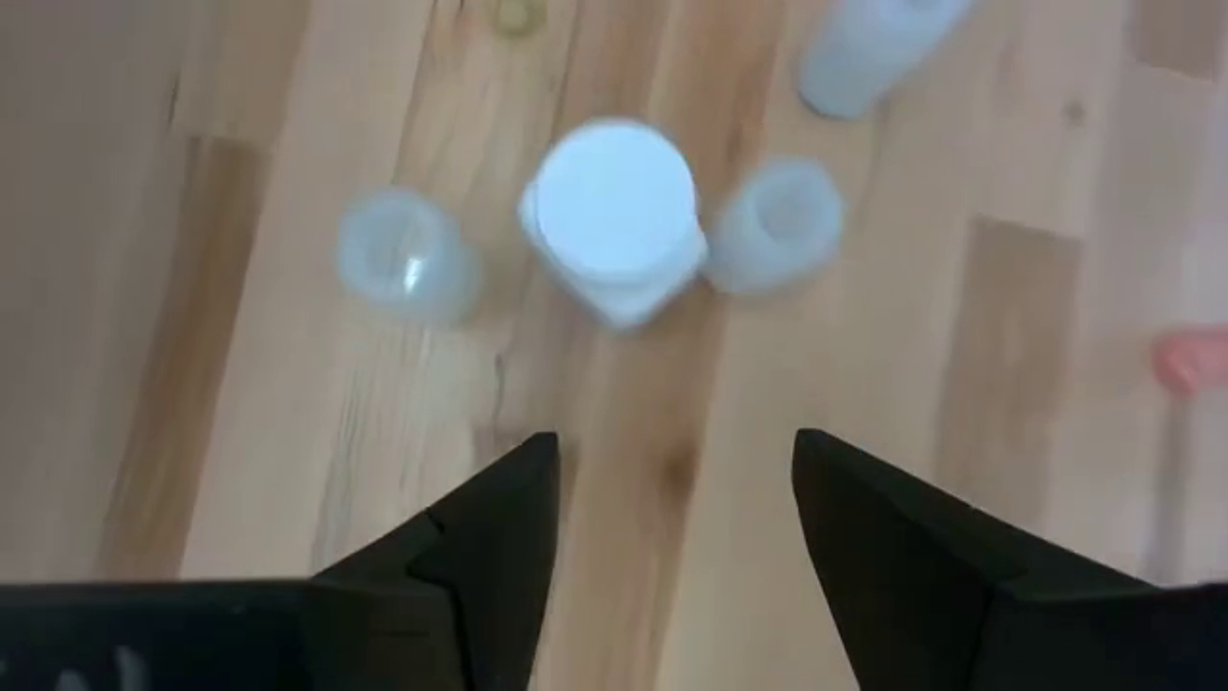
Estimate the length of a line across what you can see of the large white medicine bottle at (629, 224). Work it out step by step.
True span ≈ 5.3 cm
Opposite edges: (552, 147), (688, 283)
Span in the image = √((688 - 552)² + (283 - 147)²) = 192 px
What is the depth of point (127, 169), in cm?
22.3
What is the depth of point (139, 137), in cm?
22.4
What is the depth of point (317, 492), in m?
0.222
